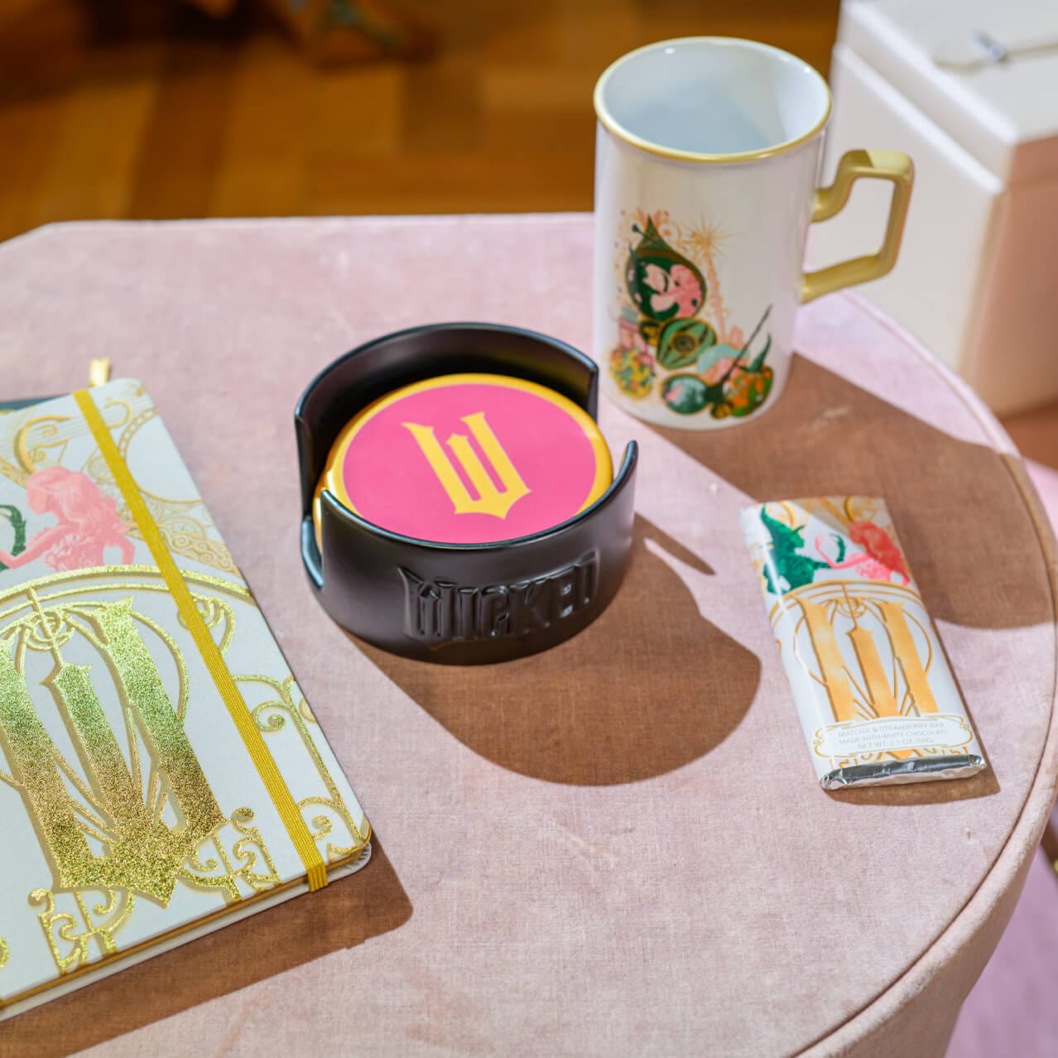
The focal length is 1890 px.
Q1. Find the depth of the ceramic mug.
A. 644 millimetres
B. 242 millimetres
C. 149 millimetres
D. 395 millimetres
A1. A

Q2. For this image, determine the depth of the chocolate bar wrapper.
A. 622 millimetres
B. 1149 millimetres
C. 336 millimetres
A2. A

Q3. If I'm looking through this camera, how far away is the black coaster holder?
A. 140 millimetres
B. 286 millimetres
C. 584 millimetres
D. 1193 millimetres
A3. C

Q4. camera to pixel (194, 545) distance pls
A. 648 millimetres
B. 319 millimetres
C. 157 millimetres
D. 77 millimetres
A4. A

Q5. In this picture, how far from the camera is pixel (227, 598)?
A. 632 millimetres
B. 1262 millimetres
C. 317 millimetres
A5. A

